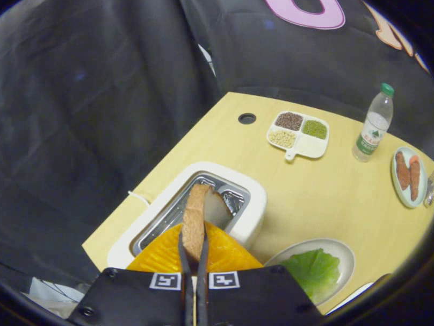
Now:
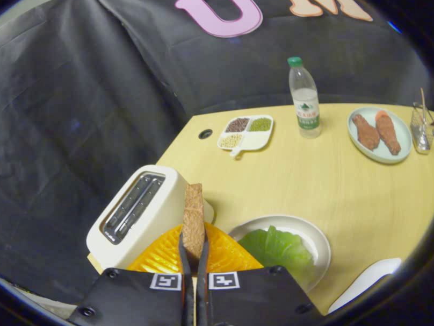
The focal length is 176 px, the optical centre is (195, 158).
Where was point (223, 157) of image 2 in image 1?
[272, 155]
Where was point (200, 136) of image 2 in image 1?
[239, 119]
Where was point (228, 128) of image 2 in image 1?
[278, 121]
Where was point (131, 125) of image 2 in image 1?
[154, 88]
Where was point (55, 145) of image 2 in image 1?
[55, 101]
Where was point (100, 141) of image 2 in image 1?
[114, 101]
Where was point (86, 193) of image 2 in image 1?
[84, 162]
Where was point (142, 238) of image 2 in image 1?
hidden
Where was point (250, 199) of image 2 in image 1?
[300, 214]
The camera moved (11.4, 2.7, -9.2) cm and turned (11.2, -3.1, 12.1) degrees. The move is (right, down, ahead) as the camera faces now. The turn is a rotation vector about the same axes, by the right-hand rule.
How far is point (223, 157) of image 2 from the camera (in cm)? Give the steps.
Same point in image 1: (272, 155)
Lens distortion: too large to triangulate
Depth ≈ 43.2 cm
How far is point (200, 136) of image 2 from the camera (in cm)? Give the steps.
Same point in image 1: (239, 119)
Lens distortion: too large to triangulate
Depth ≈ 55.8 cm
